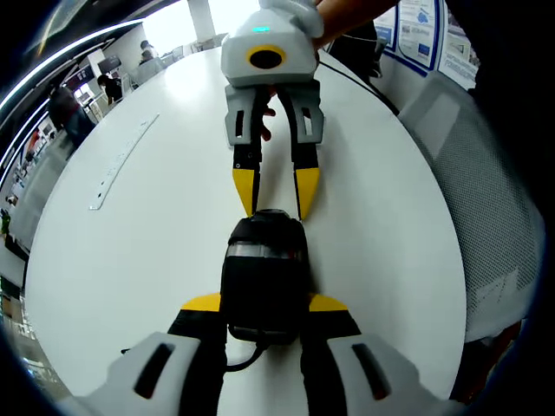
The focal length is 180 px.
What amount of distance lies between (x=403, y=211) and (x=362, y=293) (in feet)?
0.38

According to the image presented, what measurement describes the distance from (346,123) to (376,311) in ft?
0.93

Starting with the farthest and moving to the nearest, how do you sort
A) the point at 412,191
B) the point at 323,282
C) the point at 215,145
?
the point at 215,145 > the point at 412,191 > the point at 323,282

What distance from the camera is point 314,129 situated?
0.488ft

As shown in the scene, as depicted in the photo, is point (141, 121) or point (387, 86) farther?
point (387, 86)

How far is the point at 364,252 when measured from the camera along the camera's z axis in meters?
0.16

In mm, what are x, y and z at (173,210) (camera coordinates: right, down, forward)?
(-122, 1, 204)

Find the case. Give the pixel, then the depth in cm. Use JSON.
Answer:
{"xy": [264, 276], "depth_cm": 7.8}

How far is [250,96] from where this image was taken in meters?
0.15

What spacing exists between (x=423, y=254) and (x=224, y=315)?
209 mm

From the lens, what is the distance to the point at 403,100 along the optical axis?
1.51 metres

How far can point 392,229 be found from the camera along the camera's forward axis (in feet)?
0.56

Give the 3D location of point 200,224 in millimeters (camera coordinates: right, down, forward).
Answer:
(-78, 17, 191)

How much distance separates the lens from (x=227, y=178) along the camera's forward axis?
222 millimetres

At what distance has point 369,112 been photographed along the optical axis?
0.970 feet

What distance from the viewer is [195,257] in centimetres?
17.2

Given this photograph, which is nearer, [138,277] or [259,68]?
[259,68]

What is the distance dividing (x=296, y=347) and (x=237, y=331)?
81 millimetres
